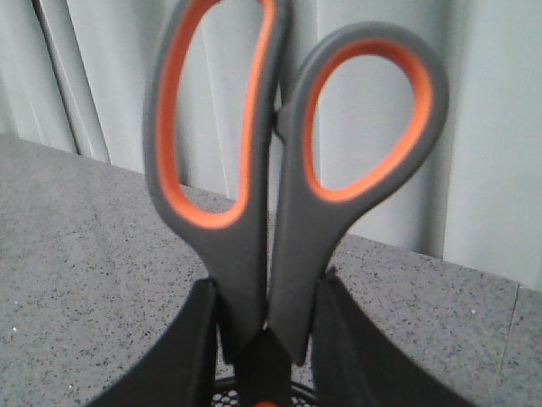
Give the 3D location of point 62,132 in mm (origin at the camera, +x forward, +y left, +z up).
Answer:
(617, 291, 99)

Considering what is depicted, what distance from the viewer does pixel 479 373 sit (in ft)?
0.943

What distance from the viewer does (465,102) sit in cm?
32.7

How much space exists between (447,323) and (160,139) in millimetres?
279

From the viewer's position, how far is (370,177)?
0.419 ft

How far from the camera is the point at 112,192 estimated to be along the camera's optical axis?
51.9 centimetres

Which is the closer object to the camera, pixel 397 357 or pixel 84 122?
pixel 397 357

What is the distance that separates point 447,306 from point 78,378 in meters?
0.267

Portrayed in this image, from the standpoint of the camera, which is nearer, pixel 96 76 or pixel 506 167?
pixel 506 167

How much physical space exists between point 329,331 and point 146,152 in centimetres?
6.7

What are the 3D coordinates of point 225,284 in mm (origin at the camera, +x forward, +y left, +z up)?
(119, 12, -22)

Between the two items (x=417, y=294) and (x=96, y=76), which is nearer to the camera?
(x=417, y=294)

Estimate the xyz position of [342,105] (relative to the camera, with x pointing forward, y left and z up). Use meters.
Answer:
(0.368, -0.060, 0.082)

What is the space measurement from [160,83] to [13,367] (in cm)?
28.0

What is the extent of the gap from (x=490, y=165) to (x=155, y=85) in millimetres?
295

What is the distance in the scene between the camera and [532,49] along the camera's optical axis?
0.930ft

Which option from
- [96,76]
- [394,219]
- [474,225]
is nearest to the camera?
[474,225]

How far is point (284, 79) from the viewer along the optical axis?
0.405m

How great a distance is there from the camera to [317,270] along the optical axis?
122 mm

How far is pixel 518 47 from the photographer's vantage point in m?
0.288

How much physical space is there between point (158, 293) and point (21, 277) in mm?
129

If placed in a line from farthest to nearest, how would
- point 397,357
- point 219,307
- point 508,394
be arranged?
point 508,394, point 219,307, point 397,357

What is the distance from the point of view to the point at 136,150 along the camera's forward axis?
545mm
